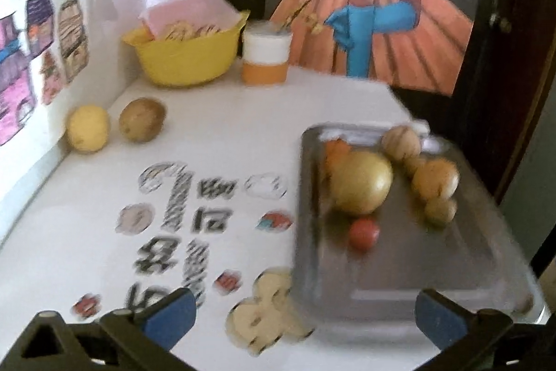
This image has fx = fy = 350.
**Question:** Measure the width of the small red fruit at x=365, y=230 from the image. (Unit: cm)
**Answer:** 2.6 cm.

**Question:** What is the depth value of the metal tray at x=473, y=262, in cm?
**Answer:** 28.1 cm.

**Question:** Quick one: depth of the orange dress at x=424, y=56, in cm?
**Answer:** 88.0 cm.

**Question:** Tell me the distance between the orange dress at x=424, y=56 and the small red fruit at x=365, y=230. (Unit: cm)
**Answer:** 80.6 cm.

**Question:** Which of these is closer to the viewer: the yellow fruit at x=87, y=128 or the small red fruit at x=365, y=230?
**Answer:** The small red fruit.

